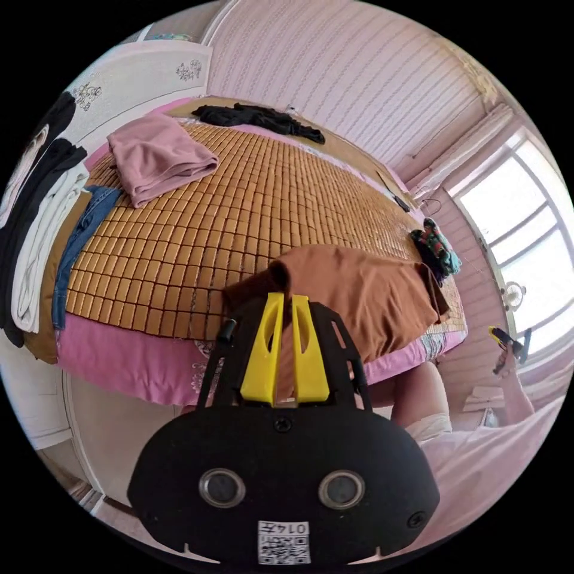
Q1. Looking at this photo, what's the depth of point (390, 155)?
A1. 1.303 meters.

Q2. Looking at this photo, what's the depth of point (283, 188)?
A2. 0.409 meters.

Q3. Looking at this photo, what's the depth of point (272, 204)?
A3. 0.371 meters.

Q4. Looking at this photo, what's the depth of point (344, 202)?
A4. 0.526 meters.

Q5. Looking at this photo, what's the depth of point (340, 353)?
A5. 0.078 meters.

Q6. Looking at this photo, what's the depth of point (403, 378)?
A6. 0.444 meters.

